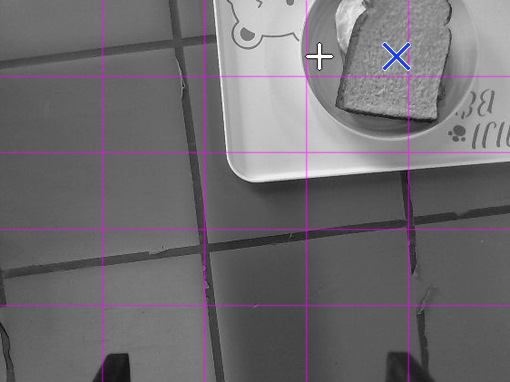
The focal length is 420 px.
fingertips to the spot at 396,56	397 mm
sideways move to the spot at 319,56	right: 98 mm
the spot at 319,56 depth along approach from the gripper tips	341 mm
